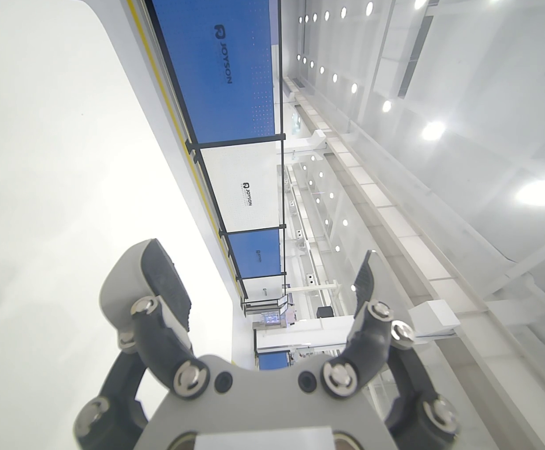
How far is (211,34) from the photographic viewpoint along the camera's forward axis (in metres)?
1.757

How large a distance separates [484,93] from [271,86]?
2710 millimetres

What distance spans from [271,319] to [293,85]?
8676mm

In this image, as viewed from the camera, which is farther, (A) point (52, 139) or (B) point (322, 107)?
(B) point (322, 107)

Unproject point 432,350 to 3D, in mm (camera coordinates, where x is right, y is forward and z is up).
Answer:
(2550, 3054, -1996)

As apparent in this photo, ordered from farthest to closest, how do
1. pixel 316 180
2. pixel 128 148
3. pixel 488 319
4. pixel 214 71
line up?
pixel 316 180 > pixel 488 319 > pixel 214 71 > pixel 128 148

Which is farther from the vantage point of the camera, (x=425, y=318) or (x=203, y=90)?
(x=425, y=318)

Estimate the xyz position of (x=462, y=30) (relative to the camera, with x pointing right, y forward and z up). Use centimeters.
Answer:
(251.8, 275.5, 258.4)

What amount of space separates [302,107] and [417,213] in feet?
17.911

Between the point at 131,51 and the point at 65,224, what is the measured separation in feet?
6.160

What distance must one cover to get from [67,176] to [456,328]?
396.6cm

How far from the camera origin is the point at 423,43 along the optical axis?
352.0 cm

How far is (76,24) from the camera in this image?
0.247 m

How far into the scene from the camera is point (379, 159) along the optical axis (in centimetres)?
449.2

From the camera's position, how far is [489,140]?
2.550 metres

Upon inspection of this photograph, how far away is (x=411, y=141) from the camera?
146.85 inches

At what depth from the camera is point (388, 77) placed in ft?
13.644

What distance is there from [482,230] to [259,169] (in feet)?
10.056

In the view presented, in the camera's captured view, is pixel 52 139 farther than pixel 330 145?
No

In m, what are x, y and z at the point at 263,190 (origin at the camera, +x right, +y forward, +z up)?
(-0.106, 2.445, 0.414)

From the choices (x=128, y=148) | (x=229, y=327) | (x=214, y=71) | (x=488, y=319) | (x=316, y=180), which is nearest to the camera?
(x=128, y=148)

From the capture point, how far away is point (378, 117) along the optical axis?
450.5 centimetres

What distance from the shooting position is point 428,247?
3405 millimetres
